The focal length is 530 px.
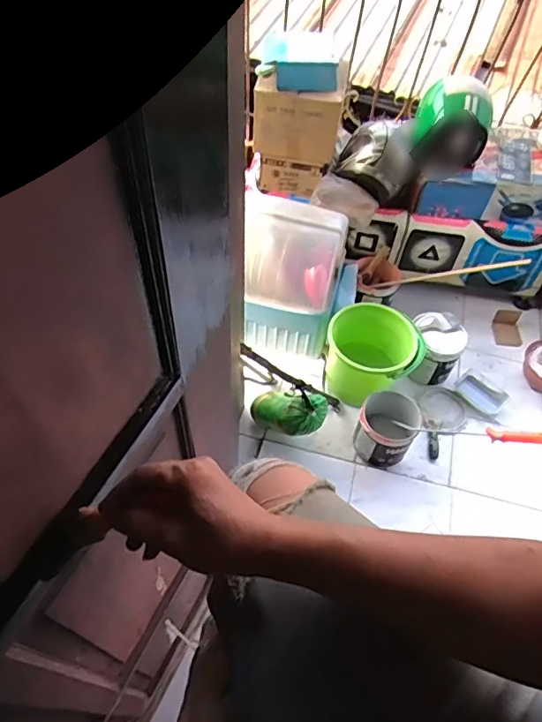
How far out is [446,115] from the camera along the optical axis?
5.662 ft

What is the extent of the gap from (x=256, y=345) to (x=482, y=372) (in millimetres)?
789

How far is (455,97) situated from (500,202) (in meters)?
0.372

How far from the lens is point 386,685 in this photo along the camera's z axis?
0.329 metres

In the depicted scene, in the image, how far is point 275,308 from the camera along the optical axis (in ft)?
5.630

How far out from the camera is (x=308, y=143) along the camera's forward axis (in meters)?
1.770

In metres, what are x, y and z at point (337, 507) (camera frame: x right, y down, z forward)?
(0.059, 0.130, 0.465)

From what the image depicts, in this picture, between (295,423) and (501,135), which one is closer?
(295,423)

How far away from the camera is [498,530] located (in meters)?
1.523

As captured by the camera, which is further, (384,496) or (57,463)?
(384,496)

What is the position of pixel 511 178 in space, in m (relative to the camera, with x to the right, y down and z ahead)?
(0.815, -0.618, 1.785)

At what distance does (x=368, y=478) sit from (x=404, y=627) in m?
1.254

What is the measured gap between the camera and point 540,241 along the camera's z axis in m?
1.874

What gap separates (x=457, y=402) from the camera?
1738 millimetres

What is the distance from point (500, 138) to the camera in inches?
76.35

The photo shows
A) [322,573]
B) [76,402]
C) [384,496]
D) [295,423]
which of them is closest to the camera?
[322,573]

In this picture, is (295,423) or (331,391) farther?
(331,391)

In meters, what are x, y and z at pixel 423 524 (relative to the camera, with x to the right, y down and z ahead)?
(0.439, 0.472, 1.519)

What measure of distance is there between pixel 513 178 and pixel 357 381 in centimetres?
91.0

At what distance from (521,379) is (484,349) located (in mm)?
162

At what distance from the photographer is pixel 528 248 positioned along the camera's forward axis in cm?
188.5

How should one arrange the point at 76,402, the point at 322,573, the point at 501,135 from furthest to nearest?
the point at 501,135, the point at 76,402, the point at 322,573

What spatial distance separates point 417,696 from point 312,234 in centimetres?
145.3
